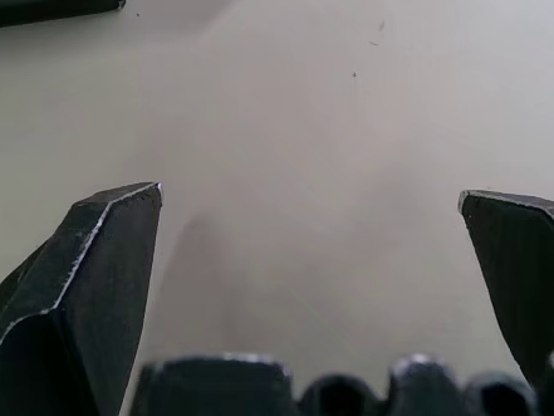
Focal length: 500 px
Euclidean pixel 280,304–pixel 205,248 (cm):
2
real distance pixel 205,39 to pixel 217,303 (cm):
9
sensor-to-pixel 205,267 distance (cm):
11
